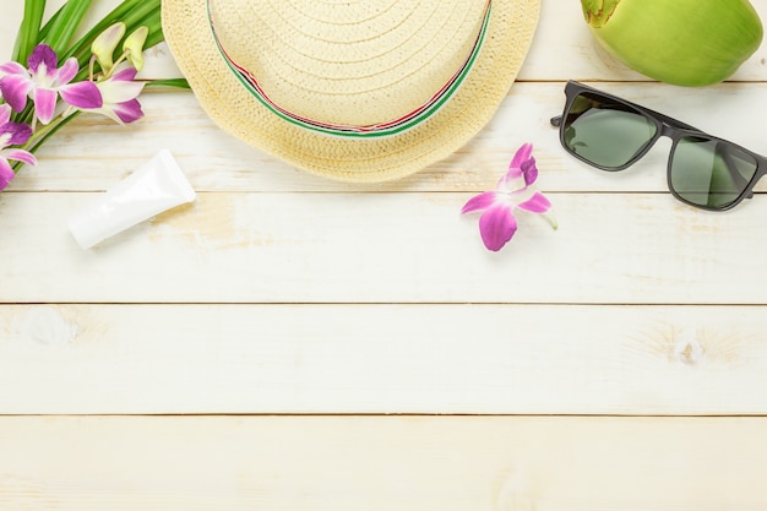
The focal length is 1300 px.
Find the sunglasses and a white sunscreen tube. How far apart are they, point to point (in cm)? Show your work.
Sunglasses: pixel (635, 137), depth ≈ 90.6 cm
White sunscreen tube: pixel (132, 201), depth ≈ 89.6 cm
Offset across the image ≈ 35.1 cm
Depth offset = 90.6 − 89.6 = 1.0 cm
Distance = √(offset across the image² + depth offset²) = √(35.1² + 1.0²) = 35.1 cm
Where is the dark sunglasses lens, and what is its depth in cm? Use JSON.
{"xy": [605, 131], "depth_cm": 90.7}
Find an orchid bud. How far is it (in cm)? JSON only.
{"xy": [107, 45], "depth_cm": 87.0}
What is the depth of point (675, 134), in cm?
89.8
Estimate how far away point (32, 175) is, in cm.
91.5
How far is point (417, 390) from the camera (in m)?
0.920
